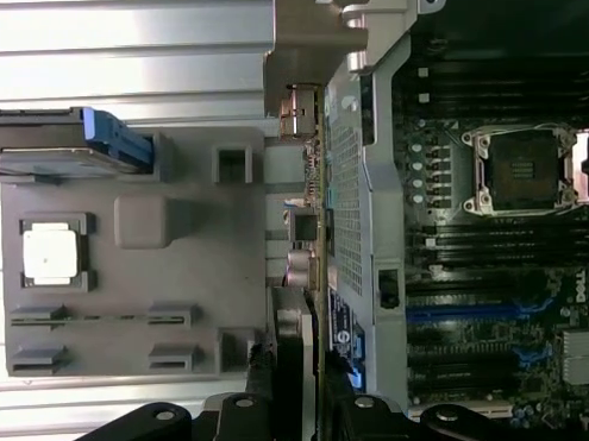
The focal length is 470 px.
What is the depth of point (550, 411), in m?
0.395
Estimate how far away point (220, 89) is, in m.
0.396
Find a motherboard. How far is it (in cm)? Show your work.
Location: (527, 159)
Edge pixels: (525, 60), (525, 427)
Apparent size = 427 − 60 = 367 px
Real size ≈ 30.6 cm
Depth = focal length × real size / apparent size = 470 × 30.6 / 367 = 39.2 cm
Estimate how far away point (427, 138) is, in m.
0.383
